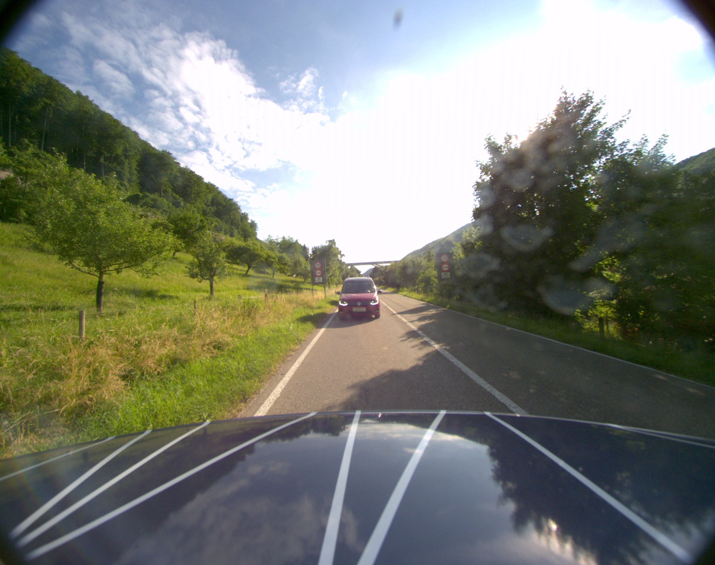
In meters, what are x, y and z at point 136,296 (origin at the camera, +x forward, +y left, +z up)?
(15.23, 13.47, -0.68)

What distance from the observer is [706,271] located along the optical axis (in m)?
4.09

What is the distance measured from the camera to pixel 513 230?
30.5ft

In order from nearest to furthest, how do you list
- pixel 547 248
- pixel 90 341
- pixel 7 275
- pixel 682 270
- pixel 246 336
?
pixel 682 270 < pixel 90 341 < pixel 246 336 < pixel 547 248 < pixel 7 275

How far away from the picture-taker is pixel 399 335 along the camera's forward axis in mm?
7741

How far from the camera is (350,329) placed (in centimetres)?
894

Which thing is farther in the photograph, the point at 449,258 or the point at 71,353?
the point at 449,258

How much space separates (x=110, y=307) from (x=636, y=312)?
18.8 metres

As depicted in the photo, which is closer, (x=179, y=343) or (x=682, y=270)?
(x=682, y=270)

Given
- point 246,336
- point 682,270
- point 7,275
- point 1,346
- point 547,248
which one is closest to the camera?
point 682,270

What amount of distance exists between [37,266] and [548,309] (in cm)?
3010

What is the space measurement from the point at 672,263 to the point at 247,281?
3758cm

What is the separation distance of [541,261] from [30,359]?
43.0 feet

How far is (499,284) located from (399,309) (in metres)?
5.21

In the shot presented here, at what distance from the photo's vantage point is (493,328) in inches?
332

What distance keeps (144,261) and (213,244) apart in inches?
421

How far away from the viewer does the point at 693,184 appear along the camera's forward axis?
703 centimetres

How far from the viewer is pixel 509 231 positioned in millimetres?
9030

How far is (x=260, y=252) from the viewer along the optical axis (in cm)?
4065

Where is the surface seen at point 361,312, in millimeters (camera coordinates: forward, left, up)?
(10102, -101, -1079)

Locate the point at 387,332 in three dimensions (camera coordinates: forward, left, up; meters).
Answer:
(8.28, -0.96, -1.55)

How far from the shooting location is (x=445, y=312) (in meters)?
12.7

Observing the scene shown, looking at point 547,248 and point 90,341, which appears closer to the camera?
point 90,341
